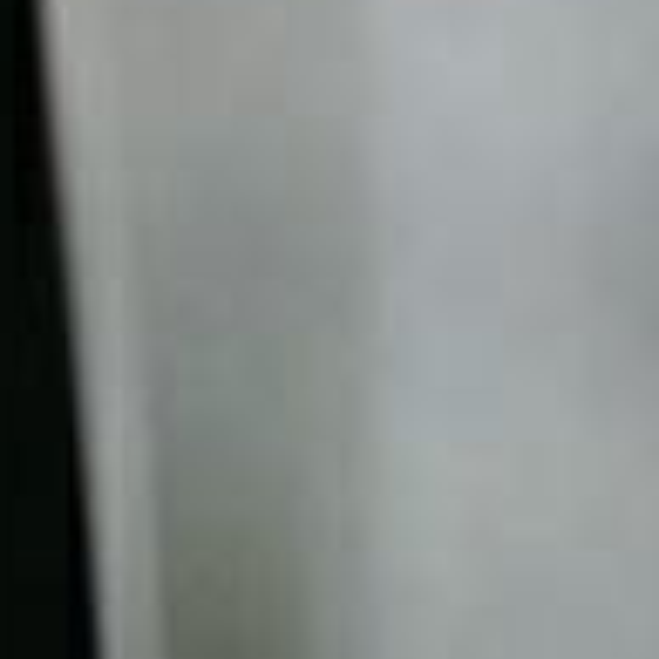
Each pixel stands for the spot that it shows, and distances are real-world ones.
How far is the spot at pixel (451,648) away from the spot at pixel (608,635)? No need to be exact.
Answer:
Approximately 2 cm.
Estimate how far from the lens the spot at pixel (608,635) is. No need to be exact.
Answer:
Approximately 16 cm.
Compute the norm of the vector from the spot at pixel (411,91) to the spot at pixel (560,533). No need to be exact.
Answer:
Approximately 4 cm.
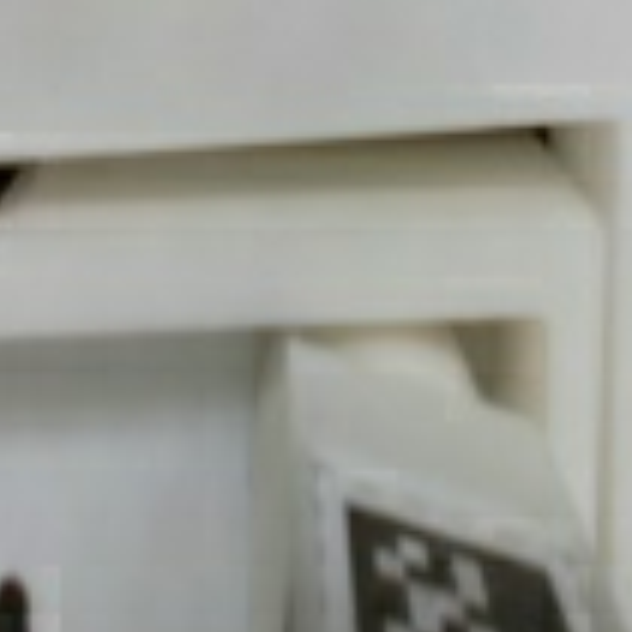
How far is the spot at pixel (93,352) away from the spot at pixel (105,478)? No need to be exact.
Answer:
Approximately 1 cm.
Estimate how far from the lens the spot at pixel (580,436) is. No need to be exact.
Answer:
Approximately 11 cm.
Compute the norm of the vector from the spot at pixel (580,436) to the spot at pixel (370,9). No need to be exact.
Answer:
Approximately 4 cm.
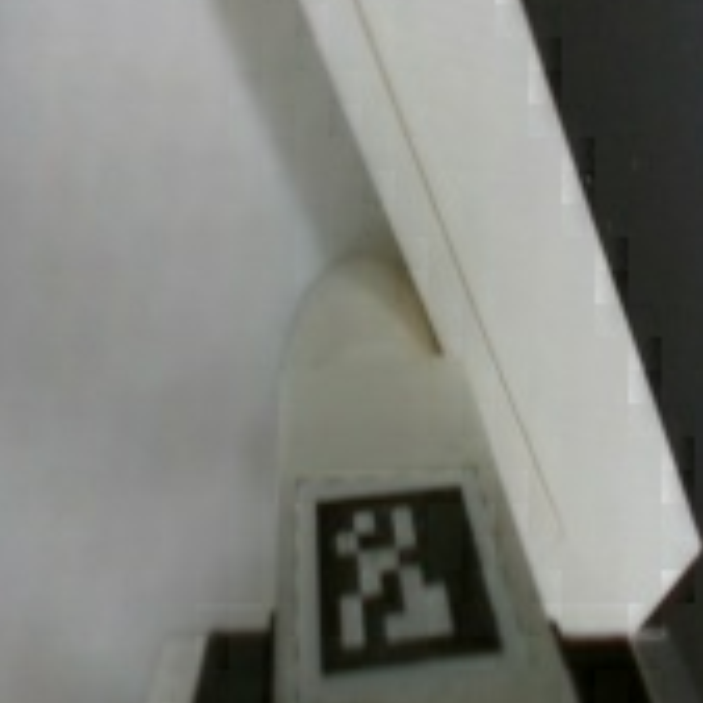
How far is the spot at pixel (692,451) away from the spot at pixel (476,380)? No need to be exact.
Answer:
Approximately 7 cm.
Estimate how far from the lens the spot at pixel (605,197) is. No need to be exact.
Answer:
Approximately 14 cm.
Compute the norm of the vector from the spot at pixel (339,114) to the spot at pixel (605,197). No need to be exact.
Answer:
Approximately 6 cm.
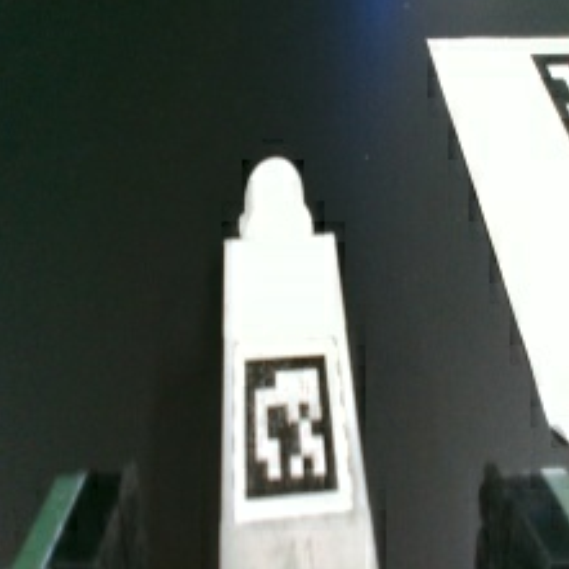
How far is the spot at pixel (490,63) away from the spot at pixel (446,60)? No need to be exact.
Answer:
Approximately 2 cm.
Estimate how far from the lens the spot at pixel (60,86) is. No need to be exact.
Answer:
Approximately 19 cm.
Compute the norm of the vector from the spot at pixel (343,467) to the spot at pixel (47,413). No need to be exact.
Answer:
Approximately 9 cm.
